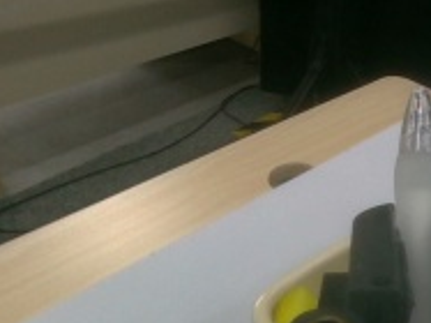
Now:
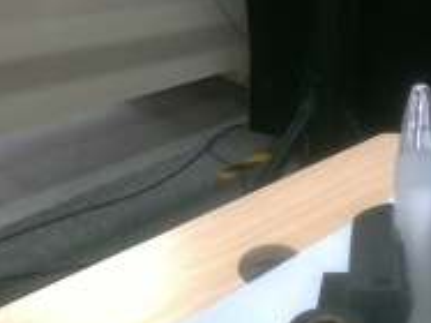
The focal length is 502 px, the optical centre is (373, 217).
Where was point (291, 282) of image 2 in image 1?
[307, 192]
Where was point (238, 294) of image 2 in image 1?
[267, 195]
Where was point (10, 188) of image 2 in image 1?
[40, 148]
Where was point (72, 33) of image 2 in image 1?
out of view
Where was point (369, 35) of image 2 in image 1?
out of view
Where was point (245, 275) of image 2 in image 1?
[271, 187]
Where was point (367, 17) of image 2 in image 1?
out of view
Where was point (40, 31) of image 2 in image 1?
out of view
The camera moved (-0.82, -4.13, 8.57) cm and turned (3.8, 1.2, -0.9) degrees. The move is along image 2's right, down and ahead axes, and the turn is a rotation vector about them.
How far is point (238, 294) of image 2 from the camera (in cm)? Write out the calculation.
In image 1: (267, 195)
Lens distortion: small
Without the rotation = (267, 195) rotated by (-3.8, -1.2, 0.9) degrees = (256, 227)
Shift in y = 227 - 294 = -67 px
Pixels from centre = 227 - 217 = 10 px
Depth = (focal length * move down - pixels from centre * move ahead) / shift = (502 * (-4.13) - 10 * 8.57) / (-67) = (-2073.26 - 85.7) / (-67) = -2158.96 / (-67) = 32.2 cm
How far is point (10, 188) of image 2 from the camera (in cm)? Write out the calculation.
In image 1: (40, 148)
Lens distortion: too large to triangulate
Estimated depth ≈ 139.0 cm
